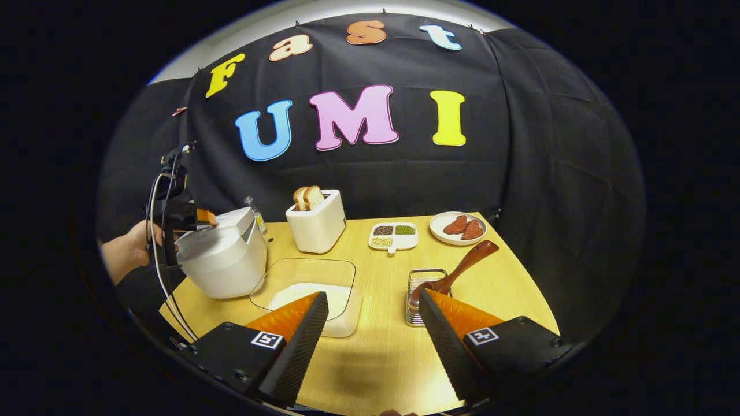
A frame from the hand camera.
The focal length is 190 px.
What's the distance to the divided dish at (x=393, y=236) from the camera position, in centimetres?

60.9 centimetres

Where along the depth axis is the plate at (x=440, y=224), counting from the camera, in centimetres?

63.9 centimetres

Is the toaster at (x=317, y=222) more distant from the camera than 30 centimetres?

yes

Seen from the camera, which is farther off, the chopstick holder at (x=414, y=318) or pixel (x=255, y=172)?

pixel (x=255, y=172)

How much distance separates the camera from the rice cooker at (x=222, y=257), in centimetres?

33.2 centimetres

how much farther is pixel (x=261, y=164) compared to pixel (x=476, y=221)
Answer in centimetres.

17.6 centimetres

